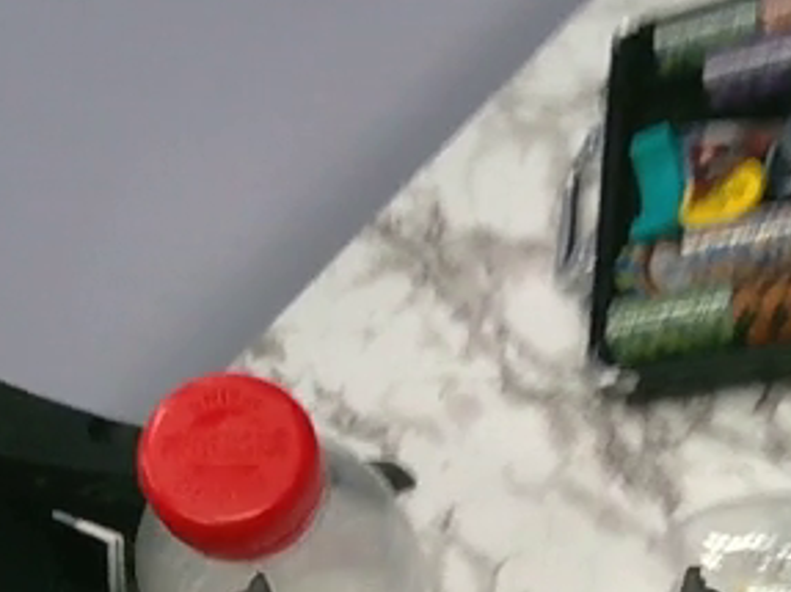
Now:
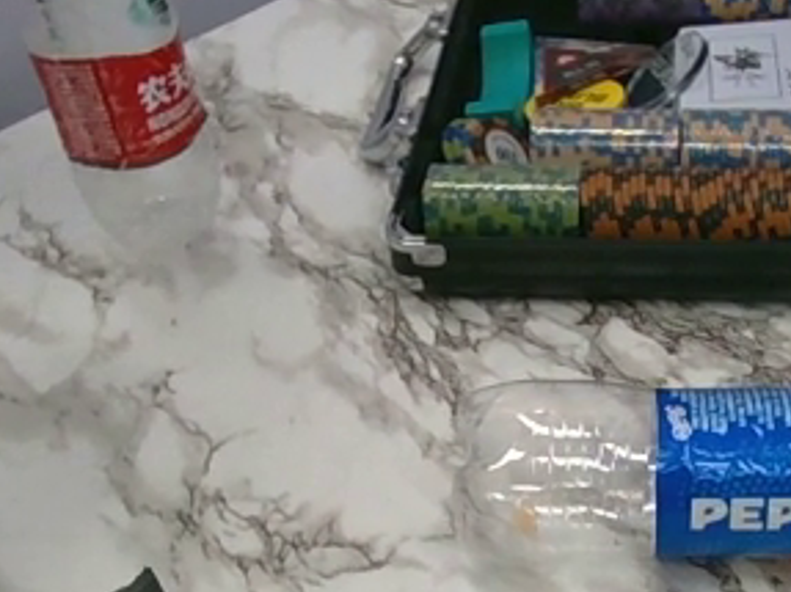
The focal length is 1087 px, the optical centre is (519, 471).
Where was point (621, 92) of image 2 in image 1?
[758, 178]
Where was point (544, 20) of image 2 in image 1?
[685, 110]
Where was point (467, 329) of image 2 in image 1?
[666, 431]
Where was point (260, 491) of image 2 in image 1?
out of view
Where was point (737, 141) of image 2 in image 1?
out of view
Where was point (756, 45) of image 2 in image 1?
out of view
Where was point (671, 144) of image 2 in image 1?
out of view
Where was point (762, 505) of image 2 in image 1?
out of view
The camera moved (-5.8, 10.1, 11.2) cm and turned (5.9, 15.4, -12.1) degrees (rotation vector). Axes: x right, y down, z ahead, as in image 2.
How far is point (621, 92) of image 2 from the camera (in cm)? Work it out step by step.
In image 1: (758, 178)
Lens distortion: small
Without the rotation = (758, 178) rotated by (-5.9, -15.4, 12.1) degrees = (504, 325)
Disparity in y = 325 - 92 = 233 px
Pixels from centre = 325 - 471 = -146 px
Depth = (focal length × move down - pixels from centre × move ahead) / disparity = (1087 × 10.1 - (-146) × 11.2) / 233 = (10978.7 - (-1635.2)) / 233 = 12613.9 / 233 = 54.1 cm
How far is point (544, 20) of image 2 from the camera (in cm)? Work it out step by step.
In image 1: (685, 110)
Lens distortion: small
Without the rotation = (685, 110) rotated by (-5.9, -15.4, 12.1) degrees = (450, 245)
Disparity in y = 245 - 20 = 225 px
Pixels from centre = 245 - 471 = -226 px
Depth = (focal length × move down - pixels from centre × move ahead) / disparity = (1087 × 10.1 - (-226) × 11.2) / 225 = (10978.7 - (-2531.2)) / 225 = 13509.9 / 225 = 60.0 cm
